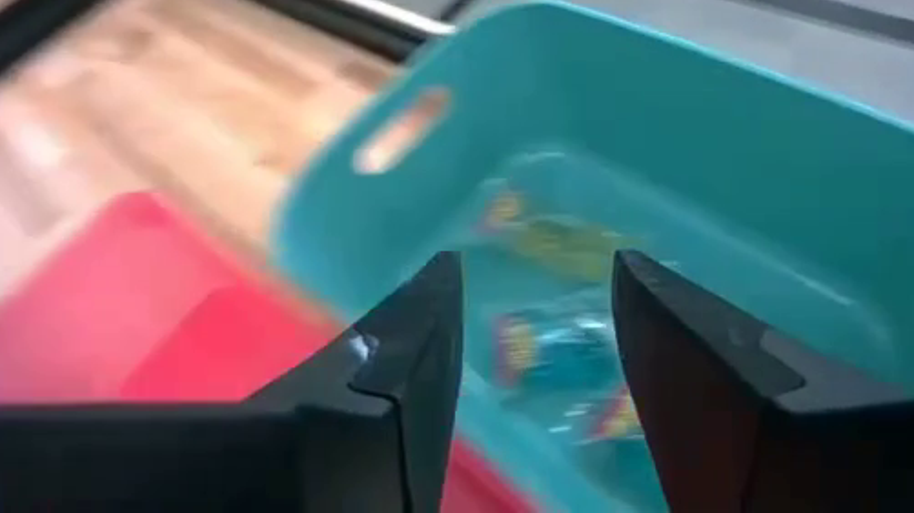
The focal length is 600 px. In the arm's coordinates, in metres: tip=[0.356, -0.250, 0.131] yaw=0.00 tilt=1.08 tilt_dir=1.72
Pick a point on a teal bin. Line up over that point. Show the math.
Teal bin: pixel (823, 211)
Going straight down, the gripper lands at: (625, 464)
Error right in the image ≈ 0.080 m
Error up in the image ≈ 0.068 m
Image right, in the arm's axes = (cos(yaw), sin(yaw)) = (cos(0.00), sin(0.00)) = (1.000, 0.000)
Image up, in the arm's axes = (-sin(yaw), cos(yaw)) = (0.000, 1.000)
Move = error right · image right + error up · image up = 0.080 · (1.000, 0.000) + 0.068 · (0.000, 1.000) = (0.080, 0.068) m
Goal = tip + move = (0.356, -0.250) + (0.080, 0.068) = (0.436, -0.182) m
Length of the move = √(0.080² + 0.068²) = 0.105 m
Already lined up (within 0.02 m)? 0.105 ≥ 0.02, so no
